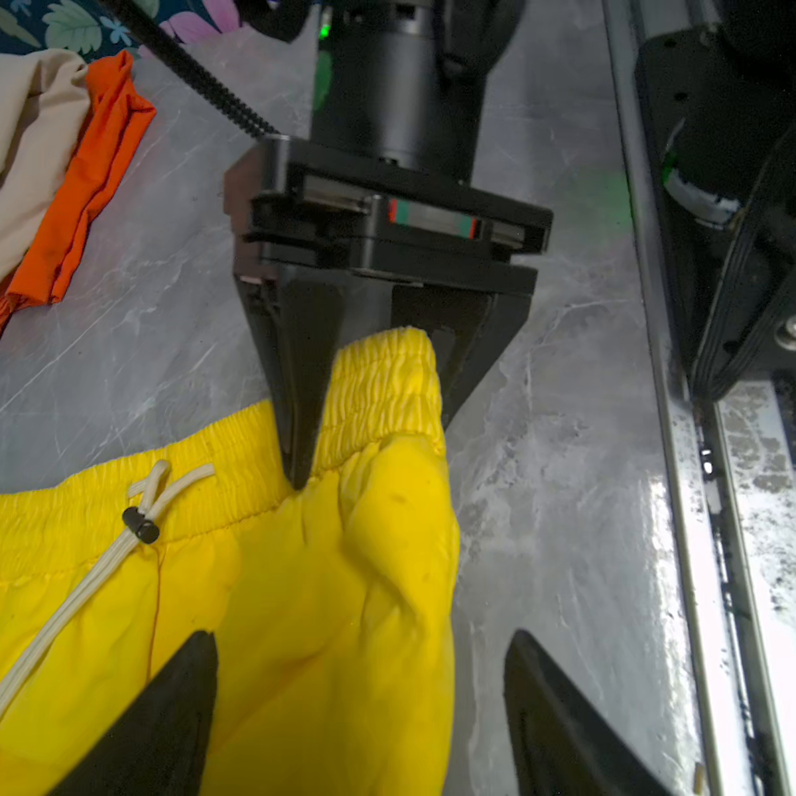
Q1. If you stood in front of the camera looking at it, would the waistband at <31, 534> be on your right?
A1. Yes.

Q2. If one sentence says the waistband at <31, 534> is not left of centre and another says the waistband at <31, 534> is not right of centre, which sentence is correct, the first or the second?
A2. The second.

